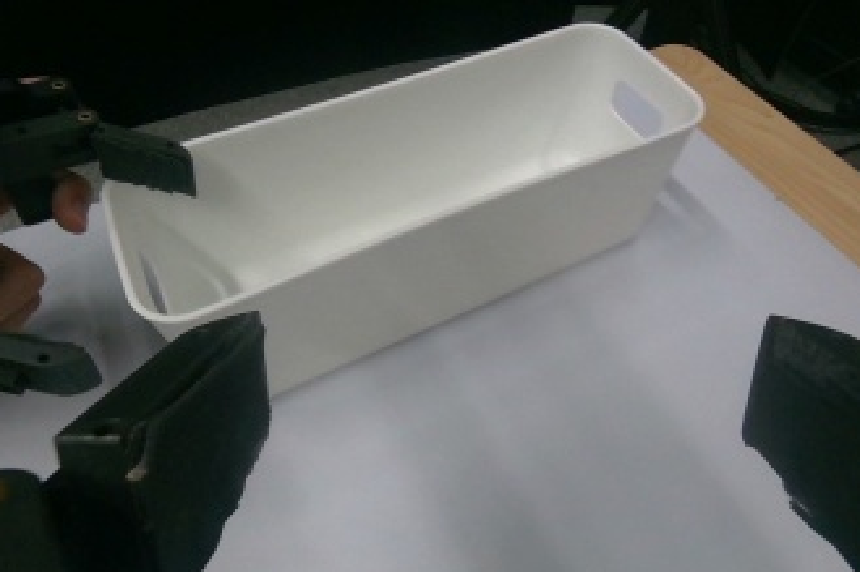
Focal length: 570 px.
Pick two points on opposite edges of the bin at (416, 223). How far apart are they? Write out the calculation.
Actual span ≈ 12.4 cm
Edge pixels: (367, 90), (463, 313)
Apparent span = √((463 - 367)² + (313 - 90)²) = 243 px
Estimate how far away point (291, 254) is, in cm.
33.9
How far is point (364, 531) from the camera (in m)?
0.26
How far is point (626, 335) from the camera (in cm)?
31.9
